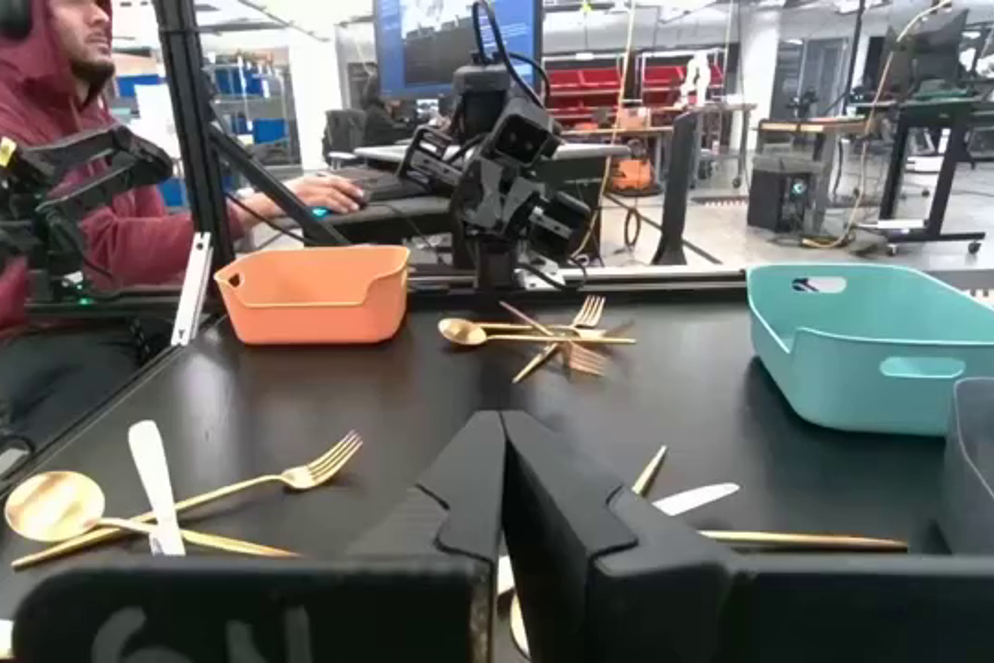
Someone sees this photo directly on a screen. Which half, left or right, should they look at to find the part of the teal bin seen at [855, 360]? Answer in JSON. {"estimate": "right"}
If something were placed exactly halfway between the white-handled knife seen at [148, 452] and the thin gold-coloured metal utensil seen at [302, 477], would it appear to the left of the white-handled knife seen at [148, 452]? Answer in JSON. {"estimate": "no"}
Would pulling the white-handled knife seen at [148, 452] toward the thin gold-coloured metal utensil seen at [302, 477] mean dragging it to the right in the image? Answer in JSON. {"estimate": "yes"}
